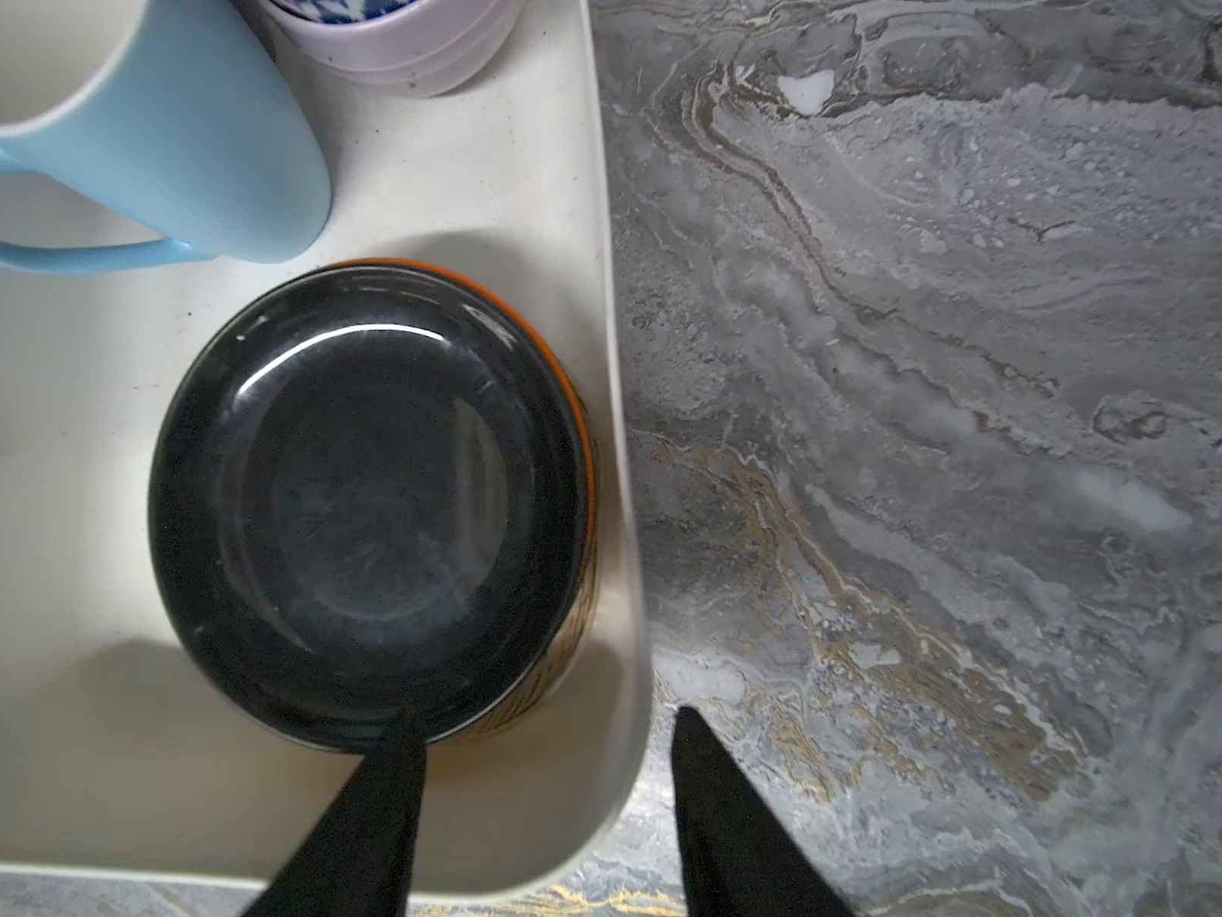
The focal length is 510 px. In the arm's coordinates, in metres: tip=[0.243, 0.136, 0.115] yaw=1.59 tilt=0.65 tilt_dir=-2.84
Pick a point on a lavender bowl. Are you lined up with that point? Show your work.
Lavender bowl: pixel (409, 55)
Going straight down, the gripper lands at: (598, 626)
Offset right in the image ≈ -0.053 m
Offset up in the image ≈ 0.182 m
Image right, in the arm's axes = (cos(yaw), sin(yaw)) = (cos(1.59), sin(1.59)) = (-0.019, 1.000)
Image up, in the arm's axes = (-sin(yaw), cos(yaw)) = (-1.000, -0.019)
Move = offset right × image right + offset up × image up = -0.053 × (-0.019, 1.000) + 0.182 × (-1.000, -0.019) = (-0.181, -0.056) m
New position = tip + move = (0.243, 0.136) + (-0.181, -0.056) = (0.062, 0.080) m
Length of the move = √((-0.181)² + (-0.056)²) = 0.189 m
Lined up (within 0.02 m)? 0.189 ≥ 0.02, so no
